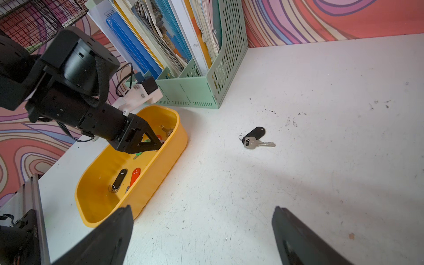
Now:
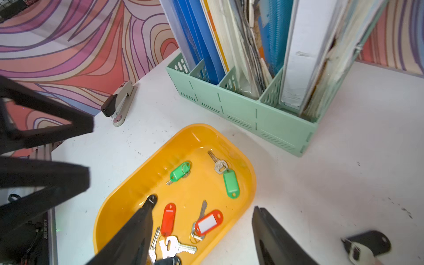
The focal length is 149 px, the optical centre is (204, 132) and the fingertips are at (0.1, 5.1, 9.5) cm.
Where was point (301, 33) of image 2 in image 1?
[188, 33]
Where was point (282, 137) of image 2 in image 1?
[202, 98]
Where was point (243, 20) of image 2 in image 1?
[154, 34]
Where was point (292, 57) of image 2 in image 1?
[193, 49]
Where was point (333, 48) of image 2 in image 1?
[202, 35]
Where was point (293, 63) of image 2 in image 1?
[195, 52]
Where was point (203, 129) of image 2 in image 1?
[151, 108]
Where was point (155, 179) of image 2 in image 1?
[124, 157]
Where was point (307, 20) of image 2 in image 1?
[184, 25]
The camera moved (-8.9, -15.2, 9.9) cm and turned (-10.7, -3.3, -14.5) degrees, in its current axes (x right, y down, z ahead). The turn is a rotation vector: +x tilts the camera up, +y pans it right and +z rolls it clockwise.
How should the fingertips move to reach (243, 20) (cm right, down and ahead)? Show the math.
In image 1: (154, 34)
Lens distortion: small, but non-square pixels can throw off triangulation
Estimated depth ≈ 21.6 cm
Right of the camera ≈ 5.7 cm
Down from the camera ≈ -15.2 cm
From the fingertips = (right, down, depth) - fingertips = (5.7, -15.2, 21.6) - (0.1, 5.1, 9.5) = (5.6, -20.3, 12.1) cm
Would the fingertips close on that exact spot? no
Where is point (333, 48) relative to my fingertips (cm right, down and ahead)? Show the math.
In image 1: (202, 35)
Lens distortion: small
Corrected for the turn = (202, 35) rotated by (10.7, 3.3, 14.5) degrees = (243, -7)
Shift in x = 243 - 333 = -90 px
Pixels from centre = 243 - 204 = 39 px
Depth = (focal length × move right - pixels from centre × move ahead) / shift = (149 × (-8.9) - 39 × 9.9) / (-90) = (-1326.1 - 386.1) / (-90) = -1712.2 / (-90) = 19.0 cm
Right of the camera ≈ 16.5 cm
Down from the camera ≈ -10.0 cm
From the fingertips = (right, down, depth) - fingertips = (16.5, -10.0, 19.0) - (0.1, 5.1, 9.5) = (16.4, -15.1, 9.5) cm
Would the fingertips close on that exact spot? no
